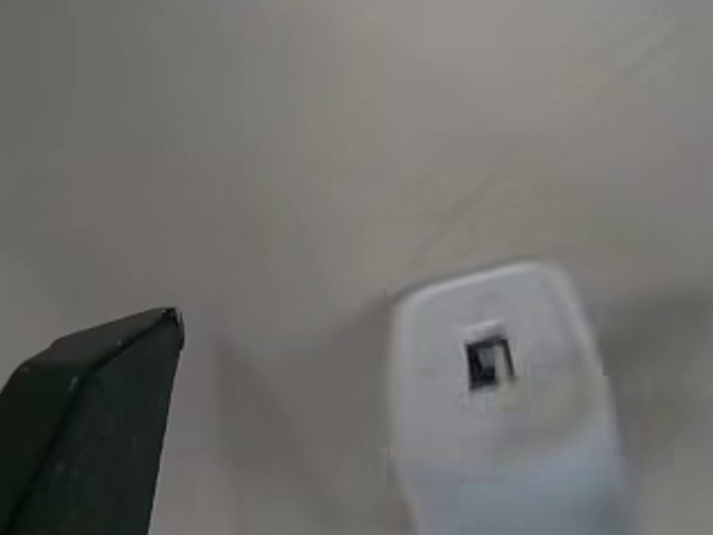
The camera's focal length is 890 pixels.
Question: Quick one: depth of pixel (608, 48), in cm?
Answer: About 9.5 centimeters.

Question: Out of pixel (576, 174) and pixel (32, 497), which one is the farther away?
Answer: Pixel (576, 174).

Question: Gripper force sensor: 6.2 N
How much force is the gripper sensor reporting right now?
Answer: 6.2 N

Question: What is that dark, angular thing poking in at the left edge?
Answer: It looks like one of the gripper's fingers.

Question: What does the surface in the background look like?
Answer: It is a plain, pale greyish surface with soft shadows.

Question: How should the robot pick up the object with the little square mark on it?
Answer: Gently, by its sides

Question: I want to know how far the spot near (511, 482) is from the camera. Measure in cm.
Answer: About 10.9 centimeters.

